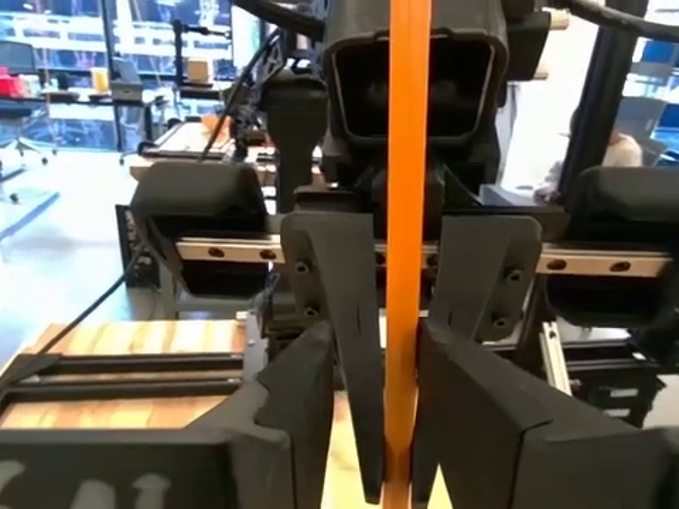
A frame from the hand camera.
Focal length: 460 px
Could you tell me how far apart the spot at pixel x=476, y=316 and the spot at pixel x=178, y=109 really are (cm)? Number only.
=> 351.6
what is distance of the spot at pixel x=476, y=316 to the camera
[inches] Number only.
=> 5.2
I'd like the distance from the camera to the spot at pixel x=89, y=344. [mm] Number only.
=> 696
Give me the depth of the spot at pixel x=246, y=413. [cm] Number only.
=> 6.2
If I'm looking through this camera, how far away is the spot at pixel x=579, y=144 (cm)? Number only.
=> 57.7
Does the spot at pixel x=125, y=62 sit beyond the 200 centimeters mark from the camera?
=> yes
